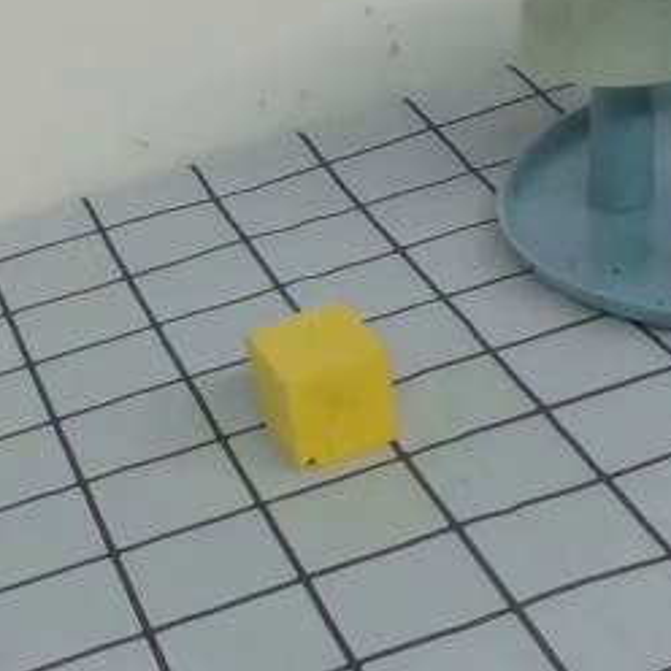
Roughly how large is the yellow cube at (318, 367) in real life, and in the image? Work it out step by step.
Physical size ≈ 4.9 cm
Opposite edges: (301, 315), (348, 456)
Size in the image = sqrt((348 - 301)^2 + (456 - 315)^2) = 149 px
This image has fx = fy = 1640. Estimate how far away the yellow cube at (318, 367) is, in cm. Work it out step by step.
Distance from the camera = focal length * physical size / size in the image = 1640 * 4.9 / 149 = 53.9 cm
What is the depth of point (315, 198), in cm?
68.9
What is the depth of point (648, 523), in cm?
49.3
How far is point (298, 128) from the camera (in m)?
0.741
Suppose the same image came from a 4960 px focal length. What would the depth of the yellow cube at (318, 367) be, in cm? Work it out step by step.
Distance from the camera = focal length * physical size / size in the image = 4960 * 4.9 / 149 = 163.1 cm
